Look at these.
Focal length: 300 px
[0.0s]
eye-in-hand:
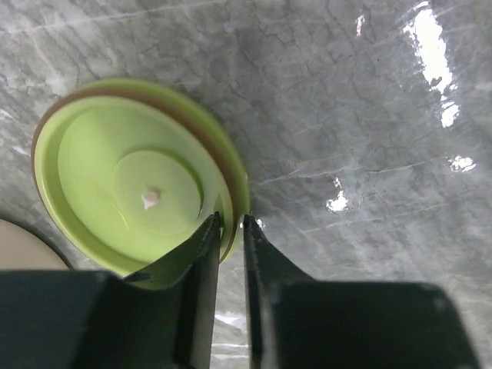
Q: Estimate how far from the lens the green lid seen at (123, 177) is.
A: 14.7 centimeters
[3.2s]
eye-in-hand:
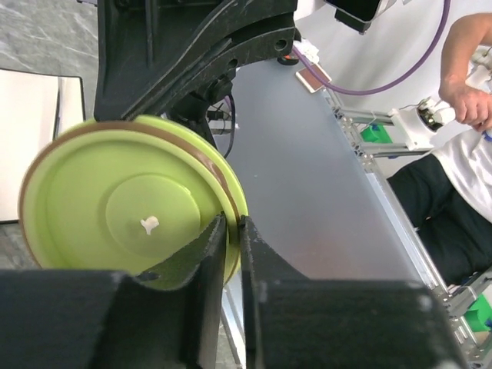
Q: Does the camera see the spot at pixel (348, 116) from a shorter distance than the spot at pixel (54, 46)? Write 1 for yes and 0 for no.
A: 0
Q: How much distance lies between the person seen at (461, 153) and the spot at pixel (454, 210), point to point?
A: 17.7 centimeters
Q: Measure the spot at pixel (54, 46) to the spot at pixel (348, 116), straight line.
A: 68.9 centimeters
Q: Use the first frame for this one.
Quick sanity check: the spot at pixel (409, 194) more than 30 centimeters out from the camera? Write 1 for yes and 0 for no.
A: 0
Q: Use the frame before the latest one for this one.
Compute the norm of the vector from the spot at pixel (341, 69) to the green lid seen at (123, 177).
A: 11.0 centimeters
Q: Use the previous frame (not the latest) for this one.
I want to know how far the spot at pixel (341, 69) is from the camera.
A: 11.6 centimeters
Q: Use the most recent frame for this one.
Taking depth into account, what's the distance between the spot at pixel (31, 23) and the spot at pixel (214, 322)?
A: 55.7 centimeters
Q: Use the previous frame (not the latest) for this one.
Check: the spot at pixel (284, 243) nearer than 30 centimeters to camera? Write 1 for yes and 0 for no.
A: 1
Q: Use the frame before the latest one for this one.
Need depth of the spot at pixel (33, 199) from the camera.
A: 18.5 centimeters
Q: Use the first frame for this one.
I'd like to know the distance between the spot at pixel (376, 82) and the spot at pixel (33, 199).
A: 20.1 centimeters
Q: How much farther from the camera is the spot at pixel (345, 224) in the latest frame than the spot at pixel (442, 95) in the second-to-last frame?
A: 50.8 centimeters
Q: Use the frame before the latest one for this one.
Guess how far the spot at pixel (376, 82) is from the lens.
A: 11.6 centimeters
